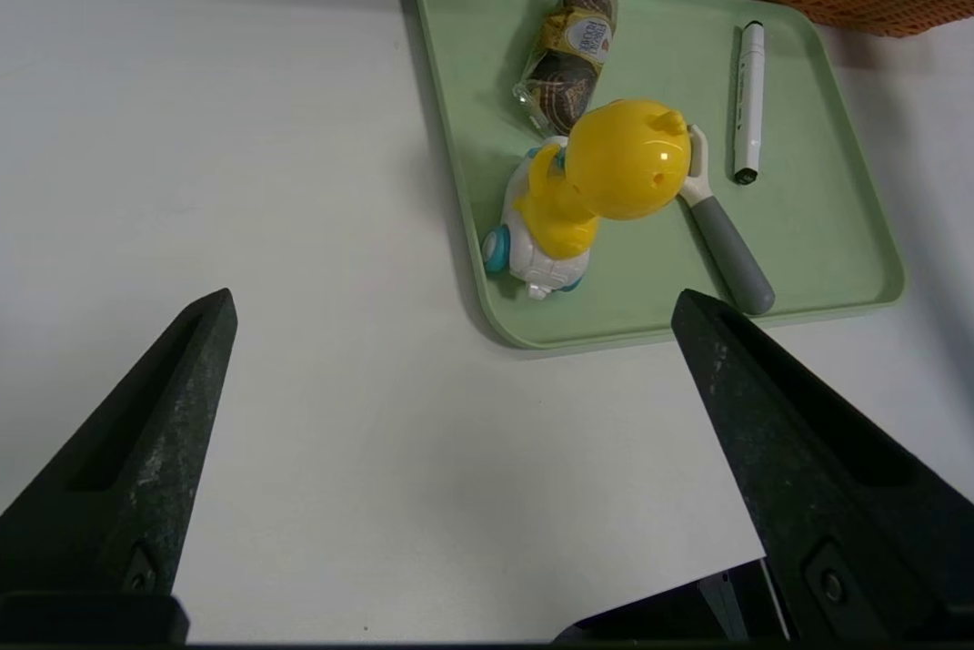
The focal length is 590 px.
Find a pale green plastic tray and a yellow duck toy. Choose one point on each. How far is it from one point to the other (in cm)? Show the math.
Pale green plastic tray: pixel (805, 215), depth: about 45.2 cm
Yellow duck toy: pixel (607, 174), depth: about 25.3 cm
Offset in the image plane: about 22.5 cm
Depth offset = 45.2 - 25.3 = 19.9 cm
Distance = sqrt(offset in the image plane^2 + depth offset^2) = sqrt(22.5^2 + 19.9^2) = 30.0 cm
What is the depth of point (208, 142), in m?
0.301
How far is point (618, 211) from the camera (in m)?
0.264
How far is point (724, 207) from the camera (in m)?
0.422
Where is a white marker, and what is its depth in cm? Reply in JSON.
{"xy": [748, 115], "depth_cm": 44.0}
